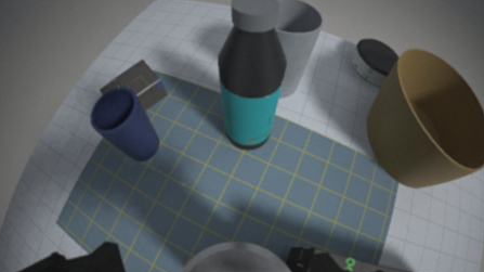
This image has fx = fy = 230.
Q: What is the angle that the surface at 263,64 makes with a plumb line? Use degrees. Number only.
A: 23
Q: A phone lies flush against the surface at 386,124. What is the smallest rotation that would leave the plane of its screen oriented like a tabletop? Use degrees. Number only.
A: 84
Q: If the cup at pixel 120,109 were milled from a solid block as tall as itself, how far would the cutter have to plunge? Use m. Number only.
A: 0.077
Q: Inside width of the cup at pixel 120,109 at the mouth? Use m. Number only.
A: 0.046
